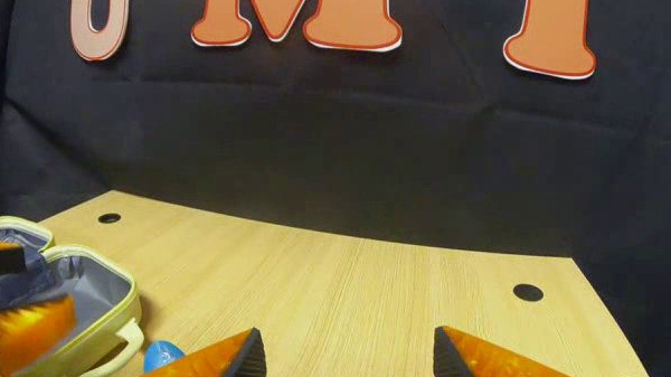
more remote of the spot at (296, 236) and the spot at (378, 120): the spot at (296, 236)
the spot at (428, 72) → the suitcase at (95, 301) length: 61.0 cm
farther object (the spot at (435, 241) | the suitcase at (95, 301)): the spot at (435, 241)
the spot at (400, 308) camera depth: 48.1 cm
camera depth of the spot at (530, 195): 54.2 cm
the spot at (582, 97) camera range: 44.0 cm
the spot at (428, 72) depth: 48.6 cm
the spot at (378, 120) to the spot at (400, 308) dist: 31.8 cm
